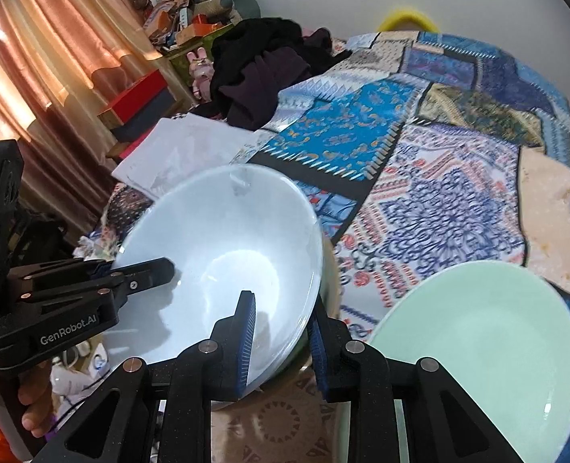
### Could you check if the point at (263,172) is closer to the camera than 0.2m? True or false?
true

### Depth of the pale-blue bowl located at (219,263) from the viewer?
about 0.167m

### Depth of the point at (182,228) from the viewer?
about 0.165m

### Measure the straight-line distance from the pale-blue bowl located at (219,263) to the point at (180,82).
about 1.609m

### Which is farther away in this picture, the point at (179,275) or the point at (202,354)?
the point at (179,275)

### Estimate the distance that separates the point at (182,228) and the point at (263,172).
about 0.072m

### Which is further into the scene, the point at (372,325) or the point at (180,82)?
the point at (180,82)

